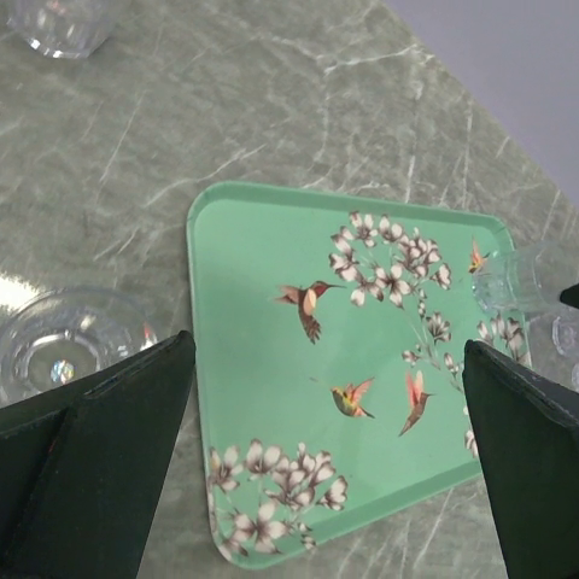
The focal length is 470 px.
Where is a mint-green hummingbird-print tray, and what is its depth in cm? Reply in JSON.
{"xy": [335, 310], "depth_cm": 45.5}
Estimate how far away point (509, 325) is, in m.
0.630
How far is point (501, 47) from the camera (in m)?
0.597
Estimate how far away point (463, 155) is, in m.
0.632
